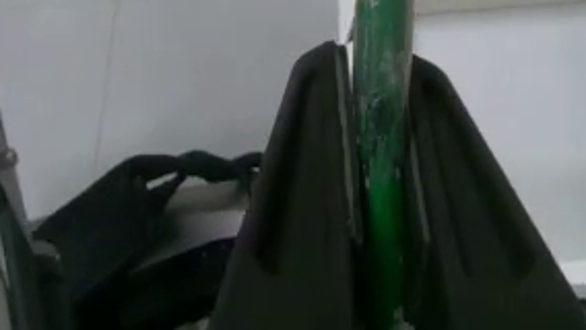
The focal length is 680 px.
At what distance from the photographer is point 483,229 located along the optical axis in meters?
0.09

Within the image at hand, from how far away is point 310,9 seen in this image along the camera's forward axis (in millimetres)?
1208

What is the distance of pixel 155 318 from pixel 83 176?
430 mm

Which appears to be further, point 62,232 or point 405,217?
point 62,232

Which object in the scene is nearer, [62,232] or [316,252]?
[316,252]

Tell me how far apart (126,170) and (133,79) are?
0.42m

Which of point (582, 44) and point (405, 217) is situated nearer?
point (405, 217)

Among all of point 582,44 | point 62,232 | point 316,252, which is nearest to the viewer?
point 316,252

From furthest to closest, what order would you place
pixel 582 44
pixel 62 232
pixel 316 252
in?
pixel 62 232 → pixel 582 44 → pixel 316 252

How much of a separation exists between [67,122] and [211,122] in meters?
0.29

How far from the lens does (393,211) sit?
0.11 metres

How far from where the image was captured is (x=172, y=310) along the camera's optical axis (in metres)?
0.91

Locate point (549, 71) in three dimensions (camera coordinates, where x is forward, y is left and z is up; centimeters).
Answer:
(71.2, -27.7, 10.1)

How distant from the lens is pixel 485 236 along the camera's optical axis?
9.3 cm

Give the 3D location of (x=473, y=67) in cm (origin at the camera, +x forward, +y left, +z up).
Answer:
(72.6, -19.7, 10.8)

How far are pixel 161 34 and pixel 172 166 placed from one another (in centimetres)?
47.0

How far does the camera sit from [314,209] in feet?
0.32

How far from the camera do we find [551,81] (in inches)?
27.86

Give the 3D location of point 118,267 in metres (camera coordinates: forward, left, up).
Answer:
(0.867, 0.216, -0.124)

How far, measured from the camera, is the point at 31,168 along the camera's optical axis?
1269mm

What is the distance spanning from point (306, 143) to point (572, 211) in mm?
624

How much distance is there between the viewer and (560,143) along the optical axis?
68.8 cm

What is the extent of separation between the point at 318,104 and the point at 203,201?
31.90 inches
